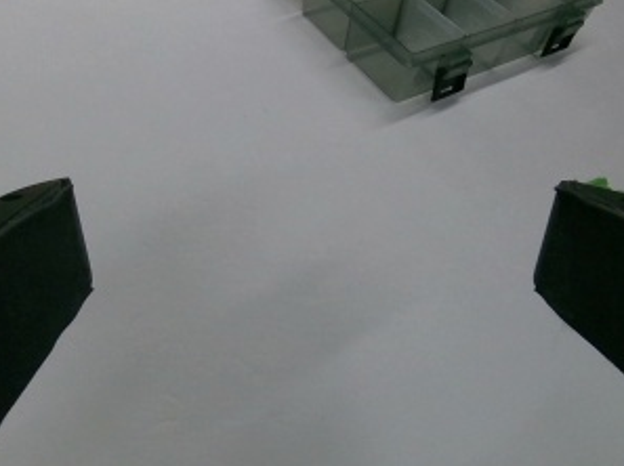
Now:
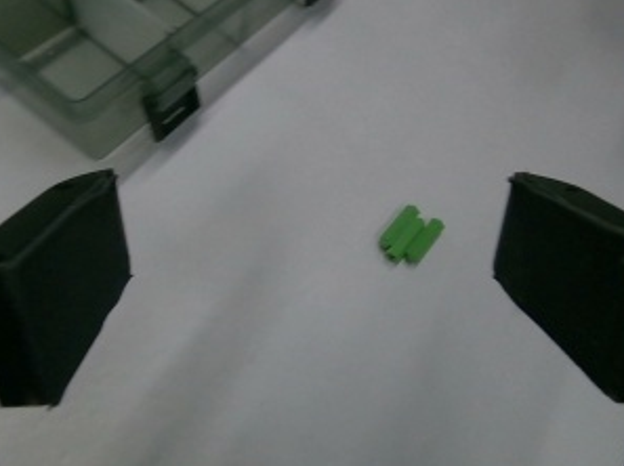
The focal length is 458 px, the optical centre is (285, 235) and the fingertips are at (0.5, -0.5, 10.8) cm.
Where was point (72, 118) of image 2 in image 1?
[404, 63]
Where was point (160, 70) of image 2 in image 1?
[453, 56]
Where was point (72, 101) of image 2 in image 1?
[410, 52]
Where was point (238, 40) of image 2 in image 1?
[490, 66]
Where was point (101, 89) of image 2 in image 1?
[425, 51]
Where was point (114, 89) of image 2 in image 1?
[430, 55]
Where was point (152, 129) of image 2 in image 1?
[433, 92]
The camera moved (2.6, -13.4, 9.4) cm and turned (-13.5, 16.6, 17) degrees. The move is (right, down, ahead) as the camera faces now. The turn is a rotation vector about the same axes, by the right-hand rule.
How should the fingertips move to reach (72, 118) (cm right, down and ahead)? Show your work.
Same point in image 1: (404, 63)
Lens distortion: small
Corrected for the turn = (404, 63) rotated by (13.5, -16.6, -17) degrees = (198, -81)
Shift in y = -81 - 118 = -199 px
Pixels from centre = -81 - 235 = -316 px
Depth = (focal length · move down - pixels from centre · move ahead) / shift = (458 · (-13.4) - (-316) · 9.4) / (-199) = (-6137.2 - (-2970.4)) / (-199) = -3166.8 / (-199) = 15.9 cm
Right of the camera = (x - centre x) · depth / focal length = (72 - 285) · 15.9 / 458 = -7.4 cm
Down from the camera = (y - centre y) · depth / focal length = (118 - 235) · 15.9 / 458 = -4.1 cm
Offset = (right, down, depth) - fingertips = (-7.4, -4.1, 15.9) - (0.5, -0.5, 10.8) = (-7.9, -3.6, 5.1) cm
Between the fingers? no
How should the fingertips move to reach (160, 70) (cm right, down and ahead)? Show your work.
Same point in image 1: (453, 56)
Lens distortion: small
Corrected for the turn = (453, 56) rotated by (13.5, -16.6, -17) degrees = (247, -97)
Shift in y = -97 - 70 = -167 px
Pixels from centre = -97 - 235 = -332 px
Depth = (focal length · move down - pixels from centre · move ahead) / shift = (458 · (-13.4) - (-332) · 9.4) / (-167) = (-6137.2 - (-3120.8)) / (-167) = -3016.4 / (-167) = 18.1 cm
Right of the camera = (x - centre x) · depth / focal length = (160 - 285) · 18.1 / 458 = -4.9 cm
Down from the camera = (y - centre y) · depth / focal length = (70 - 235) · 18.1 / 458 = -6.5 cm
Offset = (right, down, depth) - fingertips = (-4.9, -6.5, 18.1) - (0.5, -0.5, 10.8) = (-5.4, -6.0, 7.3) cm
Between the fingers? no
